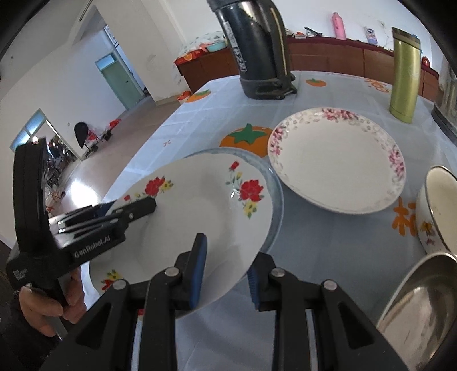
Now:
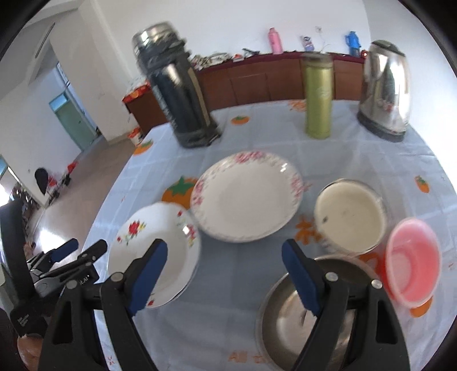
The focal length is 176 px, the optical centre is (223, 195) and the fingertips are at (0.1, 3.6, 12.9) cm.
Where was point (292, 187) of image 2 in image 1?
[390, 161]
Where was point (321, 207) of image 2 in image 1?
[429, 193]
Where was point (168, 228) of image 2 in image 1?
[231, 177]
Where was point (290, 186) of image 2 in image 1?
[388, 159]
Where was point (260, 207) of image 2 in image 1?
[355, 175]
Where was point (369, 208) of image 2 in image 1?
out of view
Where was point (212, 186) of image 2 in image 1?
[293, 137]
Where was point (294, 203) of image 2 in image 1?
[396, 180]
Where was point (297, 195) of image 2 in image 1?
[398, 171]
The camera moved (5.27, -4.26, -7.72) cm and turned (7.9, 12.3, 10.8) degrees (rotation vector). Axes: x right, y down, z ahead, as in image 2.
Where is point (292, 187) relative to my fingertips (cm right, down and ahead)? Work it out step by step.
Same point in image 1: (390, 161)
Lens distortion: too large to triangulate
Depth ≈ 26.2 cm
Right of the camera ≈ 10.9 cm
Down from the camera ≈ -1.2 cm
From the fingertips = (right, down, depth) − fingertips = (10.9, -1.2, 26.2) − (0.1, 3.6, 12.9) = (10.8, -4.8, 13.3) cm
Between the fingers? no
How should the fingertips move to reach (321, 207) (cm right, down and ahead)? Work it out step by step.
Same point in image 1: (429, 193)
Lens distortion: too large to triangulate
Depth ≈ 19.8 cm
Right of the camera ≈ 12.6 cm
Down from the camera ≈ 1.6 cm
From the fingertips = (right, down, depth) − fingertips = (12.6, 1.6, 19.8) − (0.1, 3.6, 12.9) = (12.5, -2.0, 6.9) cm
Between the fingers? no
